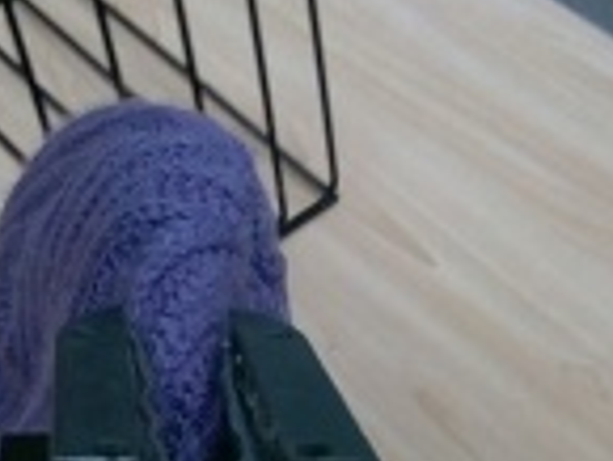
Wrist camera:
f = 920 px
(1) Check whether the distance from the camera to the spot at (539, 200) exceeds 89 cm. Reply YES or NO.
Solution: NO.
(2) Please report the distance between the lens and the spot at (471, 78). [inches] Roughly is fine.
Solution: 19 in.
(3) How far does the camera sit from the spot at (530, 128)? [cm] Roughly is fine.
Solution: 47 cm.
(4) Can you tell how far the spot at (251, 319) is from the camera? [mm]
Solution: 106 mm.
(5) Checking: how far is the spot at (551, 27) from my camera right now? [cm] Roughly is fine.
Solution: 52 cm.
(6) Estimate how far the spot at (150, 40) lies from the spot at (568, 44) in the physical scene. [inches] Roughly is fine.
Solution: 8 in.
